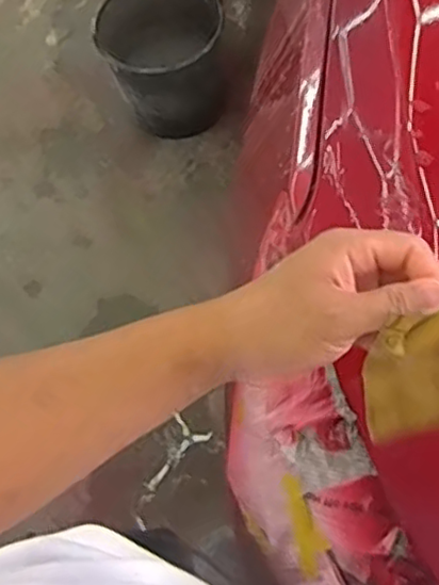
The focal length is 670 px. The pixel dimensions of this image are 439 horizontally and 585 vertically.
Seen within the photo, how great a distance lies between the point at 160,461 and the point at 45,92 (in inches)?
41.90

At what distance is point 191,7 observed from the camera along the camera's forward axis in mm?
1578

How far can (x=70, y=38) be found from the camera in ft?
6.273

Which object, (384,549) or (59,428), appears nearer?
(59,428)

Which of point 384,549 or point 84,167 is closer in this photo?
point 384,549

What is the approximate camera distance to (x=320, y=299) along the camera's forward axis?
1.193ft

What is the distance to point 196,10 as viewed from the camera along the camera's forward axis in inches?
62.44

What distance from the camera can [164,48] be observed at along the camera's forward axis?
1655 mm

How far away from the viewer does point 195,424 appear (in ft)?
4.668

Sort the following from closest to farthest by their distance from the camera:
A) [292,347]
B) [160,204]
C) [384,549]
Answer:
[292,347] → [384,549] → [160,204]

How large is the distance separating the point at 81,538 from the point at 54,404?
11.43 inches

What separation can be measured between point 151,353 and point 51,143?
1515 mm

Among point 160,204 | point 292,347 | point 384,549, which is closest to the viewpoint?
point 292,347

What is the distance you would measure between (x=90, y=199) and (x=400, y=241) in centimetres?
139.5

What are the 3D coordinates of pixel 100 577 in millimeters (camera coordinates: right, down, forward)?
(-92, 222, 574)

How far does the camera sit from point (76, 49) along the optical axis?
1.894 meters

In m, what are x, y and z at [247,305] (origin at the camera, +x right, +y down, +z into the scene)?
(0.016, 0.006, 0.380)

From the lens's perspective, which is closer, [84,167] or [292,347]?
[292,347]

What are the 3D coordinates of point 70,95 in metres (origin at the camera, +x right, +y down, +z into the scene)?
(-0.408, -0.546, 1.843)

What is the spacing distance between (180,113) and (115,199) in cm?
27.4

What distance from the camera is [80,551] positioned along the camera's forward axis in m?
0.604

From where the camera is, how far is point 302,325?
14.48 inches

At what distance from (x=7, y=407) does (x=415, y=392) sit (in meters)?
0.246
